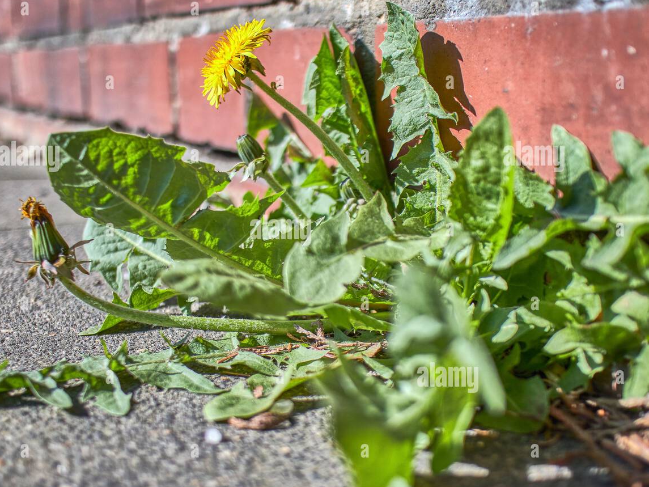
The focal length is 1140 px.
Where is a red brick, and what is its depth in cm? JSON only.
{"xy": [233, 111], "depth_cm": 60.2}
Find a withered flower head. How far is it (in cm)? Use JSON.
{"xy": [49, 245], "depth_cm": 39.4}
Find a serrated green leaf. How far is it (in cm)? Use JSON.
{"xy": [408, 81], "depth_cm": 42.5}
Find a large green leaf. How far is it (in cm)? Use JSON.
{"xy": [145, 190], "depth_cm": 39.9}
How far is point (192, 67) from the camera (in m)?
0.64
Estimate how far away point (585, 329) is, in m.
0.35
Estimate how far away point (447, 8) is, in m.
0.43
